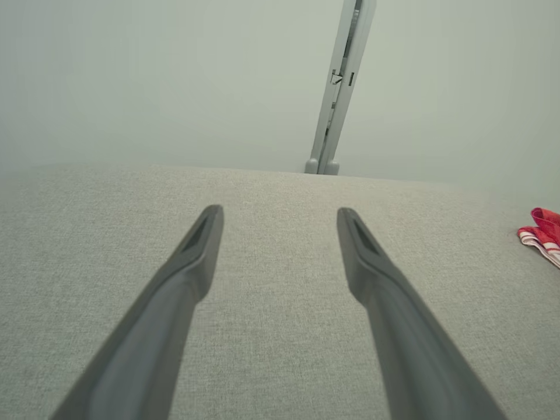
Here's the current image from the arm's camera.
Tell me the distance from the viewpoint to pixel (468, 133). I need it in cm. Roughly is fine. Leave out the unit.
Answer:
90
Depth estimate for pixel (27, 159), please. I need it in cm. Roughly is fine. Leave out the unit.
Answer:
75
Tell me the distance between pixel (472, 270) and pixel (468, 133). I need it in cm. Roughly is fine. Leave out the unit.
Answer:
74
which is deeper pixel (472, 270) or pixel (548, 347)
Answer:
pixel (472, 270)
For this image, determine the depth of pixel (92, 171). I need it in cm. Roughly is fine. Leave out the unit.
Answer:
41
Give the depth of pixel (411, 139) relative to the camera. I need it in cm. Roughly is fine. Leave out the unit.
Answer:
89
